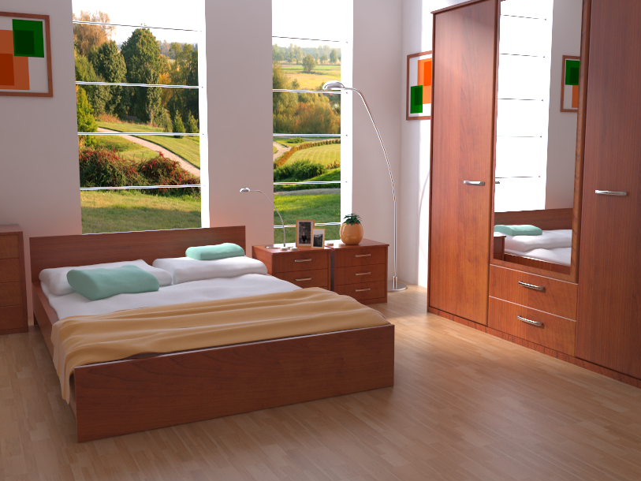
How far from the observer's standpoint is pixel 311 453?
259 cm

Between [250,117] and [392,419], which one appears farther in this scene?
[250,117]

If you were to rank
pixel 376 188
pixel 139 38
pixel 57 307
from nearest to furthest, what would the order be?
1. pixel 57 307
2. pixel 376 188
3. pixel 139 38

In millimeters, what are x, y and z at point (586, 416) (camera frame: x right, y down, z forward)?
(1118, 739, 2939)

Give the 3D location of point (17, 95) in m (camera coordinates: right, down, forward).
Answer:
(-1.93, -0.92, 4.44)

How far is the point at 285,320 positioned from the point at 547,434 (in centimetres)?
121

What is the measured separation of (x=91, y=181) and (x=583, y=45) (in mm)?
4808

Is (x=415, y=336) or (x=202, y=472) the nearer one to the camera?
(x=202, y=472)

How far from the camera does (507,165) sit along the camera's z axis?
398cm

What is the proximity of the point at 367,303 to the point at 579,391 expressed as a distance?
1.97 metres

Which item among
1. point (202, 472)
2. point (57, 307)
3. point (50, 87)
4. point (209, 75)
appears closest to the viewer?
point (202, 472)

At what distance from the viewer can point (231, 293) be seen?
12.8ft

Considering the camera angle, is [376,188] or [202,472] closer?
[202,472]

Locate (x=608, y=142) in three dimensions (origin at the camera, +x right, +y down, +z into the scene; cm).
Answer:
(138, -47, 335)

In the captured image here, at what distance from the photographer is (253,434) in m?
2.77

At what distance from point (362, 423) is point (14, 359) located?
199 centimetres

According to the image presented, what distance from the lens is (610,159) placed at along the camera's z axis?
3343 millimetres

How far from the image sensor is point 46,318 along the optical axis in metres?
3.61

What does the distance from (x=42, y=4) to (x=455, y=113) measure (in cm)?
272

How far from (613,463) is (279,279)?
88.2 inches

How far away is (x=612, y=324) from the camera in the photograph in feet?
11.1

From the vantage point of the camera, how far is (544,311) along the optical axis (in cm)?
381

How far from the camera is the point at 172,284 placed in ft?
13.9
